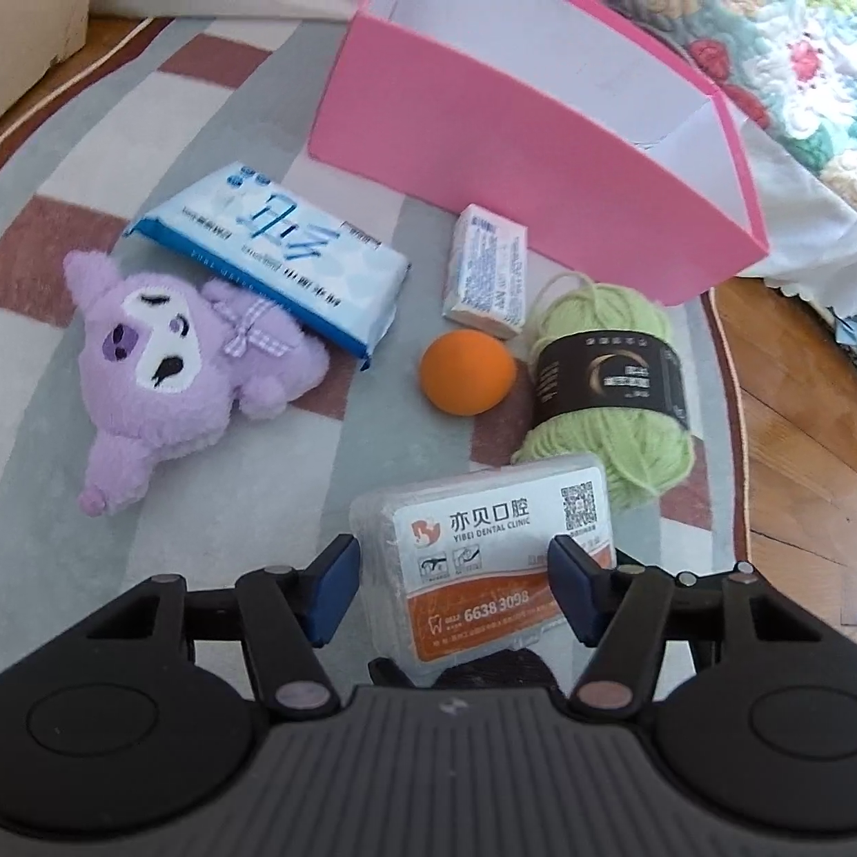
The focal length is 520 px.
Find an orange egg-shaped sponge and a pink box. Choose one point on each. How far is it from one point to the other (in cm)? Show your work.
Orange egg-shaped sponge: pixel (466, 372), depth ≈ 22.5 cm
Pink box: pixel (547, 113), depth ≈ 22.0 cm
Gap across the image ≈ 13.8 cm
Depth gap = 22.5 − 22.0 = 0.5 cm
Total distance = √(gap across the image² + depth gap²) = √(13.8² + 0.5²) = 13.8 cm
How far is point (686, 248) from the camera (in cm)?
29.1
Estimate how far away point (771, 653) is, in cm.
6.1
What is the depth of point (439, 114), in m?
0.23
